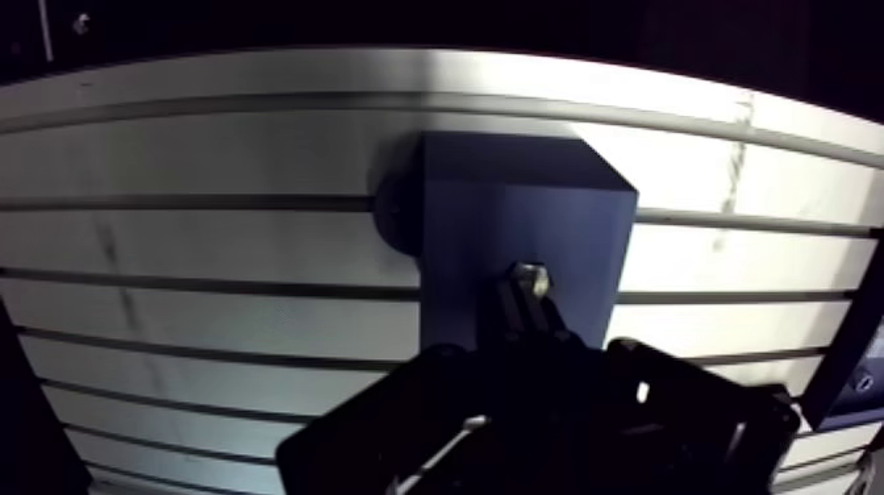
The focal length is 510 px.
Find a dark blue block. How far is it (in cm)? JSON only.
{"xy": [529, 202], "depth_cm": 16.5}
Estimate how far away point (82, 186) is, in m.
0.233
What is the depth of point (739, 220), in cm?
24.6
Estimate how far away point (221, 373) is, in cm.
29.2
